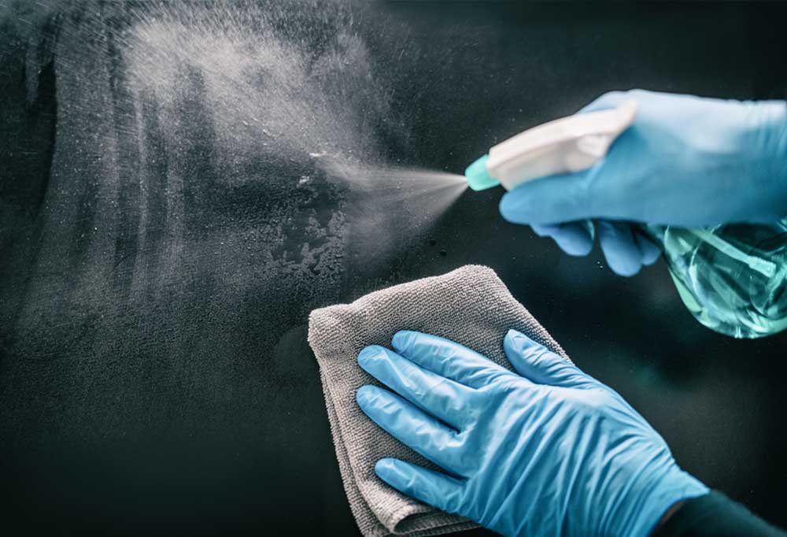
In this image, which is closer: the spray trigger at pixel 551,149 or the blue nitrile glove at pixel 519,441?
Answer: The spray trigger
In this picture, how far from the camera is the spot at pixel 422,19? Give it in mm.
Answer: 511 millimeters
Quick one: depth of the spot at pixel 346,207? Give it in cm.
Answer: 48.3 centimeters
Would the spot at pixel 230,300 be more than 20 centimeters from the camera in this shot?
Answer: Yes
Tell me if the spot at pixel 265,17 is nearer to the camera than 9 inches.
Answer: No
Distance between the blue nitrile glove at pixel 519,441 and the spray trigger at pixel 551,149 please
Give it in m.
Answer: 0.171 meters
